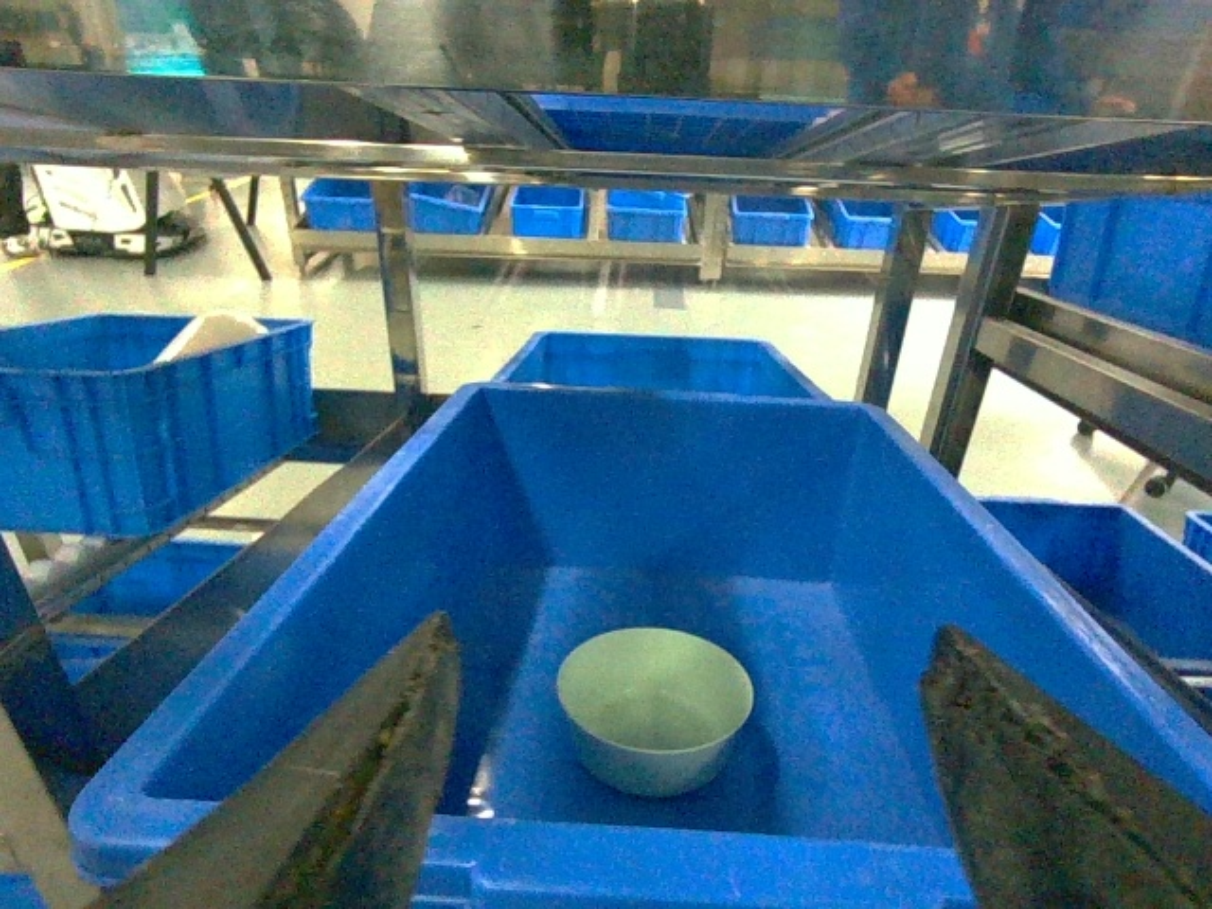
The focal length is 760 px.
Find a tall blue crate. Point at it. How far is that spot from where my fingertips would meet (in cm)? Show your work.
Where the fingertips would meet: at (691, 644), depth ≈ 10.1 cm
Tall blue crate: at (578, 360), depth ≈ 104.1 cm
Forward = object depth - fingertip depth = 104.1 - 10.1 = 94.0 cm
Right of the fingertips ≈ -7.1 cm
Down from the fingertips ≈ -17.6 cm
Total distance = sqrt(forward^2 + right^2 + down^2) = sqrt(94.0^2 + (-7.1)^2 + (-17.6)^2) = 95.9 cm
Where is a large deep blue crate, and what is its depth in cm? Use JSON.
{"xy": [120, 444], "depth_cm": 69.3}
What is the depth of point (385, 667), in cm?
8.6
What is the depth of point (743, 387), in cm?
105.6
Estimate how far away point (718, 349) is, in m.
1.052
